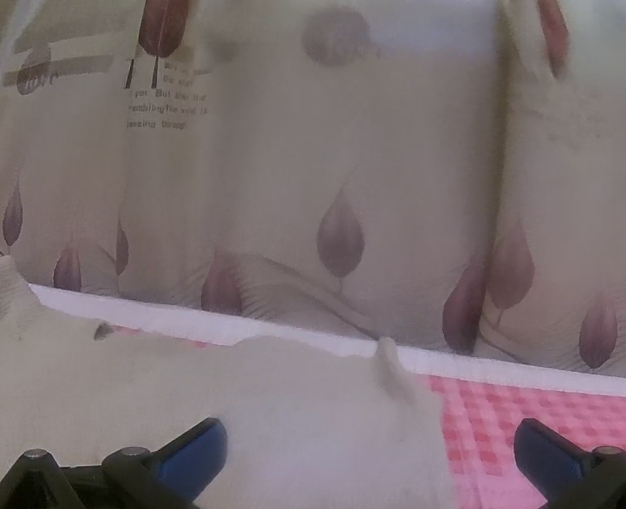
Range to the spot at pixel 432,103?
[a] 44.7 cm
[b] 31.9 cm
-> [a] 44.7 cm
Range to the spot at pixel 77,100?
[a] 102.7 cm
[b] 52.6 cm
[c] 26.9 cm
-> [b] 52.6 cm
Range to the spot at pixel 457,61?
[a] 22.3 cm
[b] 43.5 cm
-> [b] 43.5 cm
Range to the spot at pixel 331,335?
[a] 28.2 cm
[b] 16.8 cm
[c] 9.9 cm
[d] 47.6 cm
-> [d] 47.6 cm
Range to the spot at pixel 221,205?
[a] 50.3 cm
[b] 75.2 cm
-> [a] 50.3 cm
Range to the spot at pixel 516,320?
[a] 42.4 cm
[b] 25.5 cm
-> [a] 42.4 cm
